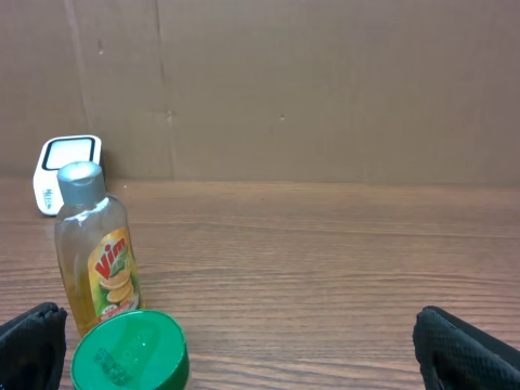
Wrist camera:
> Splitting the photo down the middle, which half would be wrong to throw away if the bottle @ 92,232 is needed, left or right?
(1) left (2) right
(1) left
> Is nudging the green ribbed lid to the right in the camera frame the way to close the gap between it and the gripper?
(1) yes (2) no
(1) yes
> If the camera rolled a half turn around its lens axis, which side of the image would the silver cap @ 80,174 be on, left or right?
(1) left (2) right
(2) right
